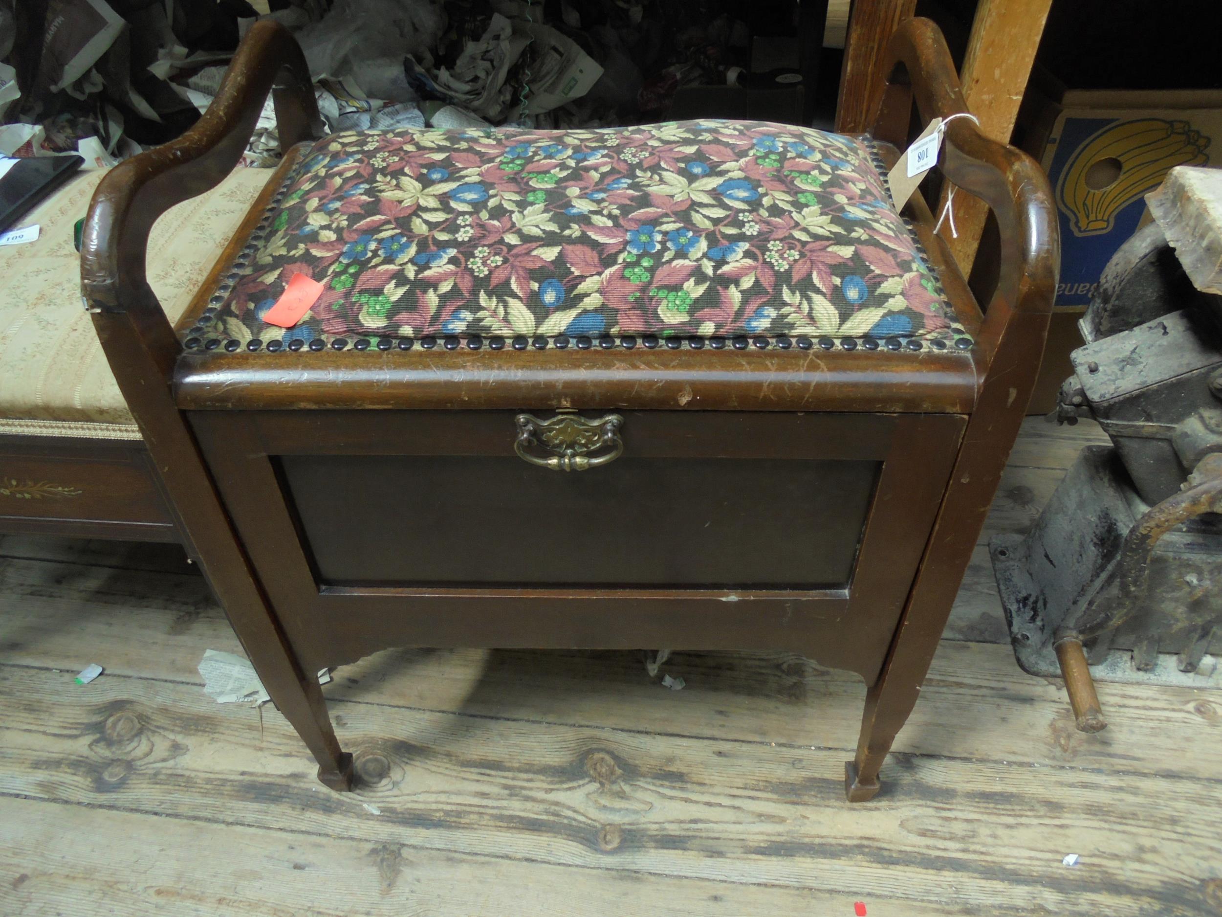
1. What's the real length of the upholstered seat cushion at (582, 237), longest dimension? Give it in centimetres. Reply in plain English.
41.9 cm, roughly.
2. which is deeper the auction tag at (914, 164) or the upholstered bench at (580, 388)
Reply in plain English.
I'd go with the auction tag.
